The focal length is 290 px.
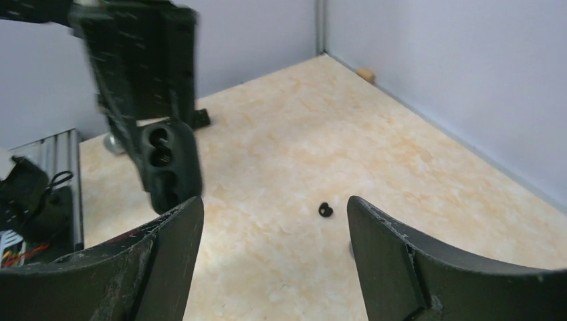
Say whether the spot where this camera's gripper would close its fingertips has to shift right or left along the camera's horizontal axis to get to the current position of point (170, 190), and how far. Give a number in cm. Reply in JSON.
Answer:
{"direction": "left", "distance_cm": 7.4}

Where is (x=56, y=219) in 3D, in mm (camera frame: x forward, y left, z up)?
(490, 390, -98)

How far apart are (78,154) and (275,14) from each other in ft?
1.990

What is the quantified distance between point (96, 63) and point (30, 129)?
2.227 feet

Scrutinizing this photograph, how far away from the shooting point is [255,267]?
43.8cm

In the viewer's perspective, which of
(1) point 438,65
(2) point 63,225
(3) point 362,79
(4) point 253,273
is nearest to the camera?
(4) point 253,273

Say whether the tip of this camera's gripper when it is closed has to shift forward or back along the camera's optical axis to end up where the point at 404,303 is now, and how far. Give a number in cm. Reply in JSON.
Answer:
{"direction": "back", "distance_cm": 6.8}

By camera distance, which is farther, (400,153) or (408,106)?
(408,106)

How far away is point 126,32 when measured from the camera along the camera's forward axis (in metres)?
0.197

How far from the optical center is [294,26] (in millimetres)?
838

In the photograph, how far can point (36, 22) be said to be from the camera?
0.246 meters

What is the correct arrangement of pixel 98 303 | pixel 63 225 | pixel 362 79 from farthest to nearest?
pixel 362 79, pixel 63 225, pixel 98 303

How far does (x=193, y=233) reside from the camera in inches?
4.99

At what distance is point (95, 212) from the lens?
534mm

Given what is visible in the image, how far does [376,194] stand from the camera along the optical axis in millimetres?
511

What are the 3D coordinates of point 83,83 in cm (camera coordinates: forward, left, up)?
(67.2, 47.1, 18.5)

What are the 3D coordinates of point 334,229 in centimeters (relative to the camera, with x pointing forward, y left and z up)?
(47.0, -8.3, -10.9)

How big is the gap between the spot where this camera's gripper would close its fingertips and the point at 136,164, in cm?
12.2

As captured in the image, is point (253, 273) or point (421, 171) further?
point (421, 171)

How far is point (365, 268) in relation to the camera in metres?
0.116

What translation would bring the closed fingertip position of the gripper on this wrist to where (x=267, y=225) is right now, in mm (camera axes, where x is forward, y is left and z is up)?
(338, 23, -85)

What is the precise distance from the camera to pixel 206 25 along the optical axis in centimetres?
72.0

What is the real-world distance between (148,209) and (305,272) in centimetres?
30.9

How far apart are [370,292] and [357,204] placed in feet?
0.120

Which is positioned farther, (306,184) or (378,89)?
(378,89)

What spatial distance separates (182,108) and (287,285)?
30.5 centimetres
